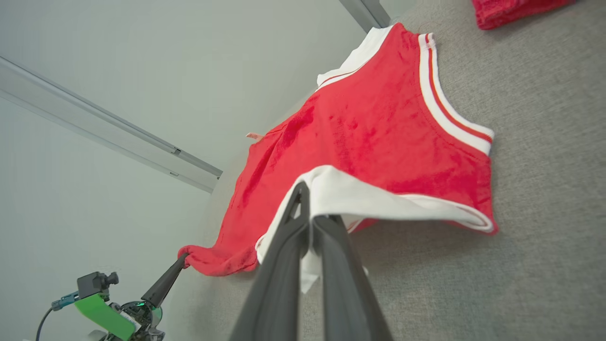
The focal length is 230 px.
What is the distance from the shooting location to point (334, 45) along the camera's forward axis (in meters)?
0.657

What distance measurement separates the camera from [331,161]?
250mm

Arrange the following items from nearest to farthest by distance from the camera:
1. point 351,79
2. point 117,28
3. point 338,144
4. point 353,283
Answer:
point 353,283 → point 338,144 → point 351,79 → point 117,28

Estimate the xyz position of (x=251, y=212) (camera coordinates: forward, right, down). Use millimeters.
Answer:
(367, -81, 70)

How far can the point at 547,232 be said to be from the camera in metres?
0.111

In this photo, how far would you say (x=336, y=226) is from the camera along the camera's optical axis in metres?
0.079

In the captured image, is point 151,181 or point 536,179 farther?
point 151,181

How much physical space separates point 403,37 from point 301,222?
0.852 ft

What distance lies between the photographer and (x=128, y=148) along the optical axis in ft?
3.110

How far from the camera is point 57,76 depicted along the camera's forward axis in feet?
2.671

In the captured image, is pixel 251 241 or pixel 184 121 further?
pixel 184 121

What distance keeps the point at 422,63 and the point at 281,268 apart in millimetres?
237

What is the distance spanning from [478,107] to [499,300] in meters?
0.125

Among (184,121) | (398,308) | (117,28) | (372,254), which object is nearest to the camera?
(398,308)

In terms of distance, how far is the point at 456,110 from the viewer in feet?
0.580

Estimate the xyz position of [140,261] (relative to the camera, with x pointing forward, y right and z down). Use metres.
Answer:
(0.813, -0.583, 0.334)

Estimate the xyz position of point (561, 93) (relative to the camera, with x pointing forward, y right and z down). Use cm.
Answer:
(12.7, 15.1, -4.4)

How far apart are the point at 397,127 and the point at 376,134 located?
0.022m

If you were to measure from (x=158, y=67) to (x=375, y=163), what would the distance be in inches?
33.63

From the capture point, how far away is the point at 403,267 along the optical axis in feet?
0.526

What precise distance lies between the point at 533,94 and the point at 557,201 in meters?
0.071

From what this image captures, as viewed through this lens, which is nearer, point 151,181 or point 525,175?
point 525,175

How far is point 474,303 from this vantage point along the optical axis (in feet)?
0.406
